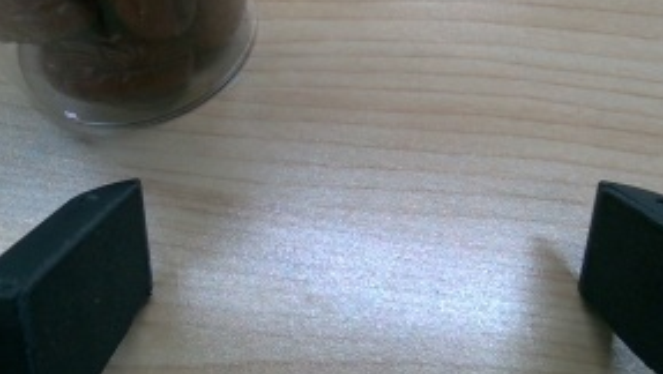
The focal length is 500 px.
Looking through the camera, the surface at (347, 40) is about 5.7 in away.
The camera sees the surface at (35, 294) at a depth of 2.4 in.
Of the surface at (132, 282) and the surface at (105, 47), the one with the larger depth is the surface at (105, 47).
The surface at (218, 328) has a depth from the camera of 4.2 in.
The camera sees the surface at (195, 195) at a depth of 4.8 in.
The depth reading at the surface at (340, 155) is 5.0 in.
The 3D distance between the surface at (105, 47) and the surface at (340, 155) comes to 2.3 in.
